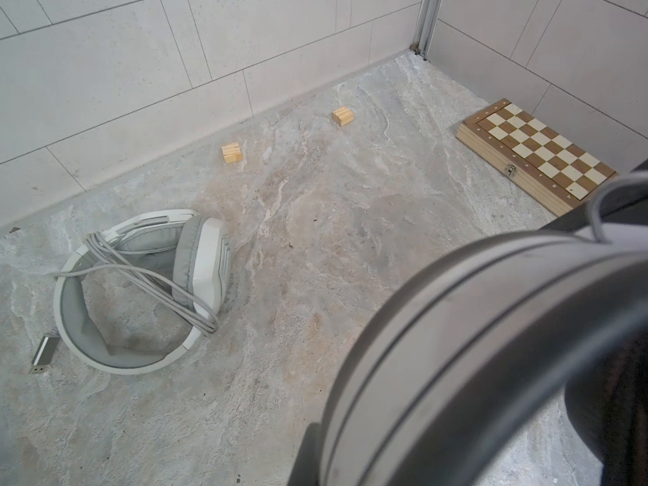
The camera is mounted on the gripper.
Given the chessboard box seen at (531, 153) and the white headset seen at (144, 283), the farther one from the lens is the chessboard box.
